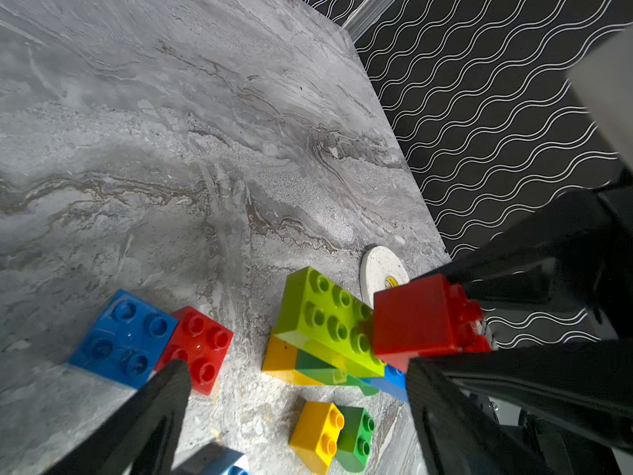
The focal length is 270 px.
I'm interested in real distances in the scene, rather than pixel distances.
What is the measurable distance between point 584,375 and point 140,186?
0.771 ft

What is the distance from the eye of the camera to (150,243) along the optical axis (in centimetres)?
17.1

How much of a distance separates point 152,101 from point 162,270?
13.0cm

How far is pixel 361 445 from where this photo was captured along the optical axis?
21.0 centimetres

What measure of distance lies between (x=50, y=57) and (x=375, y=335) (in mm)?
257

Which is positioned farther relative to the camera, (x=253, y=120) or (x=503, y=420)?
(x=503, y=420)

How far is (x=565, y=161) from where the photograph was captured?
0.51 metres

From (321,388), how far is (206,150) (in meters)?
0.22

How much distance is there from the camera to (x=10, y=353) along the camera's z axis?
114 mm

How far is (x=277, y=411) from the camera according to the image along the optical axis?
0.664ft

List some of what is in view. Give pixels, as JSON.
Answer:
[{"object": "light blue brick", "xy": [223, 462]}]

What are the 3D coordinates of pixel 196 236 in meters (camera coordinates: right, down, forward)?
(-0.092, -0.001, 0.196)

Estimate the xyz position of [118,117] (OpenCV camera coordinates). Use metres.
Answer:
(-0.143, -0.081, 0.179)

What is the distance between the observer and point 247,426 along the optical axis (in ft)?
0.60

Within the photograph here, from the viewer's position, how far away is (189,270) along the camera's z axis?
0.18 m

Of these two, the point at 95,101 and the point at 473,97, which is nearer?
the point at 95,101

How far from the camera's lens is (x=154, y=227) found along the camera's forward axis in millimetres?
175

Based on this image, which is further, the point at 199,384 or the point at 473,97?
the point at 473,97
